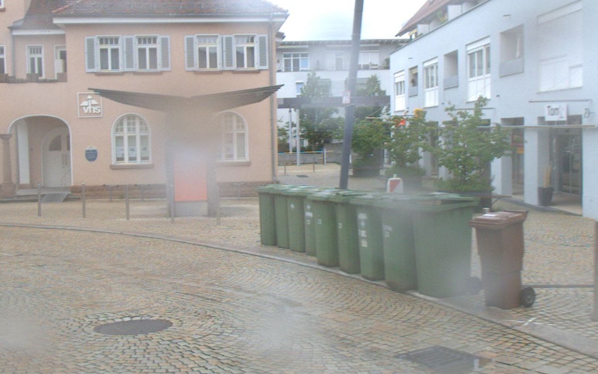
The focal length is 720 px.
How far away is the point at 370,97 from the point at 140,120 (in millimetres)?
45890

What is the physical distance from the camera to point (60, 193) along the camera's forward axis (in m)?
30.5

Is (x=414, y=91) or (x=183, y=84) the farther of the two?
(x=414, y=91)

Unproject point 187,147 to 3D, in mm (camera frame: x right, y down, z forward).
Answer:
(-3051, -1039, 19713)

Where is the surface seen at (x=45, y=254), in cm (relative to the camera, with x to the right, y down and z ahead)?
(-499, 128, 1418)

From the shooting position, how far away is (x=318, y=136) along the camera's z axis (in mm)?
73671

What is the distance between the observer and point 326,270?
10.6m

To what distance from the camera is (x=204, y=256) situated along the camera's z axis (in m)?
12.9

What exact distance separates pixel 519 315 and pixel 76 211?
19.1m

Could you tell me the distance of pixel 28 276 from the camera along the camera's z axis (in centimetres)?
1173

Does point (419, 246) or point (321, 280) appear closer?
point (419, 246)

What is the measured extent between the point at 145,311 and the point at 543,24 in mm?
19871

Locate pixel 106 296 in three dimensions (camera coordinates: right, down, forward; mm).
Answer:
(-2598, 1403, 9771)

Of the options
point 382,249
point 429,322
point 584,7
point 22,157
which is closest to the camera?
point 429,322

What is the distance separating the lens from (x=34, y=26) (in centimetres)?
3145

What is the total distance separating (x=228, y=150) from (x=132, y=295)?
20896 mm

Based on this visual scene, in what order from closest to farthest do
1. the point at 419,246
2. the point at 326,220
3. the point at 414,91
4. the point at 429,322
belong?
the point at 429,322 → the point at 419,246 → the point at 326,220 → the point at 414,91

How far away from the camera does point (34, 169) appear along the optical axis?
32.1 meters

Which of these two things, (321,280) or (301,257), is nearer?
(321,280)

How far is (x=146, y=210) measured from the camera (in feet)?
78.9

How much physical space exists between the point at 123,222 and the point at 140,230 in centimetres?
270

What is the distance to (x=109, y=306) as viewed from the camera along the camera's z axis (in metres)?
9.00

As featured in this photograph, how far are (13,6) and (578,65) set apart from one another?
23.4 m
